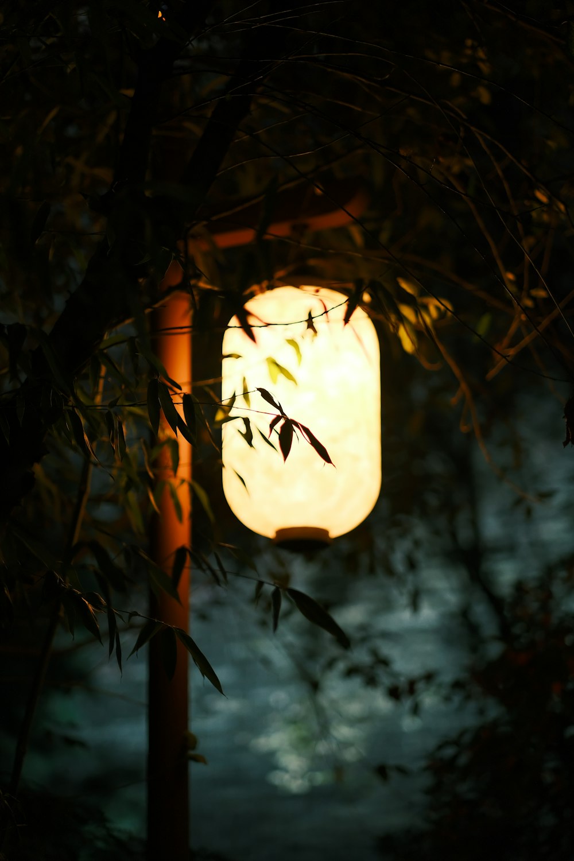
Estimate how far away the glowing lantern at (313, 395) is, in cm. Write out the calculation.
Edge pixels: (301, 286), (301, 542)
Real size ≈ 36.0 cm
Size in the image = 542 - 286 = 256 px
Focal length ≈ 3240 px
Depth = focal length · real size / size in the image = 3240 · 36.0 / 256 = 455.6 cm
